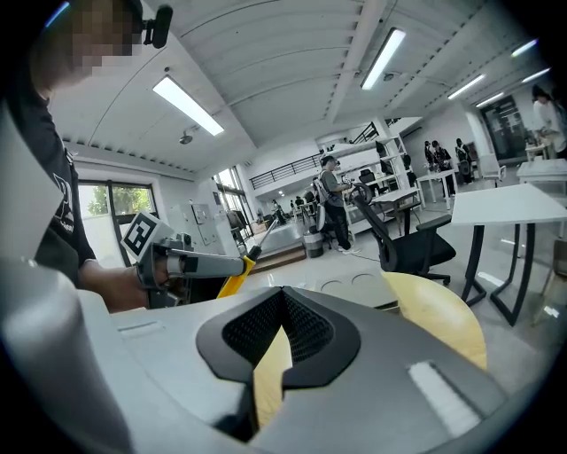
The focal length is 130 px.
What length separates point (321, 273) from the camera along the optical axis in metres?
1.919

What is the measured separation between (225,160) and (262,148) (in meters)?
1.001

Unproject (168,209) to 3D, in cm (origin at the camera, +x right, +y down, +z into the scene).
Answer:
(-220.9, -24.9, 209.9)

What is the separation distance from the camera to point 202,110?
1150 millimetres

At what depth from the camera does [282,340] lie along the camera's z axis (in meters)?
0.327

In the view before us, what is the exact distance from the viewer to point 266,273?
104.14 inches

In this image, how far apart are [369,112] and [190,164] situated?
4699 mm

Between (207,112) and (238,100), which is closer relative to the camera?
(207,112)

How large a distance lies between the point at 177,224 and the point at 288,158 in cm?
419.0

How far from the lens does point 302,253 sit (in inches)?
110.09

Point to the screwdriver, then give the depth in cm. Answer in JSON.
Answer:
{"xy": [235, 279], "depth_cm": 17.1}

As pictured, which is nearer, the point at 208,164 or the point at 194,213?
the point at 194,213

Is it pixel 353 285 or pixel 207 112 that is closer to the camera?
pixel 353 285

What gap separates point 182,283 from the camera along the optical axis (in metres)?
0.166

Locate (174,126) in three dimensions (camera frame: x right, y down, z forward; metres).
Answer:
(-1.670, -1.472, 1.441)

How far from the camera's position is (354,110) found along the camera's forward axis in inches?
98.85

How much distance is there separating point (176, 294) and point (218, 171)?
12.177ft

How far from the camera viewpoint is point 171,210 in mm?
2037
